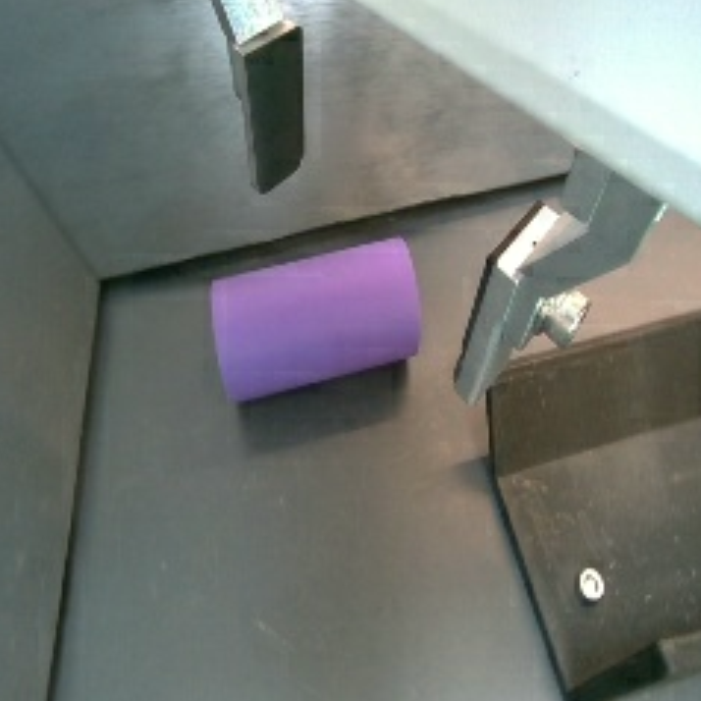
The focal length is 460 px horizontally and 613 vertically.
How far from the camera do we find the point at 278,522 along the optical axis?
22.2cm

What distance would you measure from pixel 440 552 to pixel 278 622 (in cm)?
7.7

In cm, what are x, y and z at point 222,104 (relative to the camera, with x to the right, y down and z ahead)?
(-8.0, -11.5, 28.5)

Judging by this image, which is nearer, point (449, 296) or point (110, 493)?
point (110, 493)

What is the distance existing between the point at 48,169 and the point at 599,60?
1.014 ft

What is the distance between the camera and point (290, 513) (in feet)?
0.734

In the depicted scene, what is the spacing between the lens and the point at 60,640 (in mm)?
198

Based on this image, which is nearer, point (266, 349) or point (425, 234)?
point (266, 349)

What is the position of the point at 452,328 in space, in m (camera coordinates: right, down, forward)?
(0.060, -0.010, 0.274)

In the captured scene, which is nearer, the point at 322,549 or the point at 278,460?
the point at 322,549

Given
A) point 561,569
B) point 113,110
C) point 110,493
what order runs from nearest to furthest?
point 561,569 < point 110,493 < point 113,110

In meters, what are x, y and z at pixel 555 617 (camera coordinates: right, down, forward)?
(0.086, 0.084, 0.194)

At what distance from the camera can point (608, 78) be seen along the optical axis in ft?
0.207

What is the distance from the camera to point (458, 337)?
0.889 ft

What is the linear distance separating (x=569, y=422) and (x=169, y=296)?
0.776ft

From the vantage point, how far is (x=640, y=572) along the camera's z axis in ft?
0.662

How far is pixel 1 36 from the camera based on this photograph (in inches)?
10.41

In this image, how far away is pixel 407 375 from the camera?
0.259 meters

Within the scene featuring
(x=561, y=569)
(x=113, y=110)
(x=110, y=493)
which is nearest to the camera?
(x=561, y=569)

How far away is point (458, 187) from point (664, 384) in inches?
5.88

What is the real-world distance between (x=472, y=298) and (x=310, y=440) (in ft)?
0.392

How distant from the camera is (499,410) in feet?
0.713

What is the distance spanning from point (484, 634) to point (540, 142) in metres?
0.242
